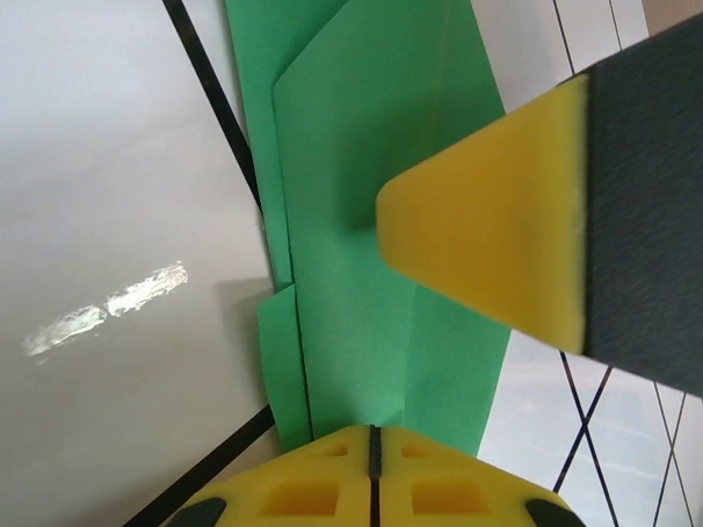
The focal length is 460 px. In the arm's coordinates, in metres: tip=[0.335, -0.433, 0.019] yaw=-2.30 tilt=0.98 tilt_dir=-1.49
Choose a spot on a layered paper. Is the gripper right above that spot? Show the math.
Layered paper: pixel (371, 139)
Where the gripper would land: (343, 442)
Offset right in the picture: about -0.004 m
Offset up in the picture: about 0.065 m
Picture right, in the arm's axes = (cos(yaw), sin(yaw)) = (cos(-2.30), sin(-2.30)) = (-0.666, -0.746)
Picture up, in the arm's axes = (-sin(yaw), cos(yaw)) = (0.746, -0.666)
Move = offset right * picture right + offset up * picture up = -0.004 * (-0.666, -0.746) + 0.065 * (0.746, -0.666) = (0.051, -0.040) m
Target = tip + move = (0.335, -0.433) + (0.051, -0.040) = (0.386, -0.473) m
Length of the move = sqrt(0.051^2 + (-0.040)^2) = 0.065 m
Lined up (within 0.02 m)? 0.065 >= 0.02, so no
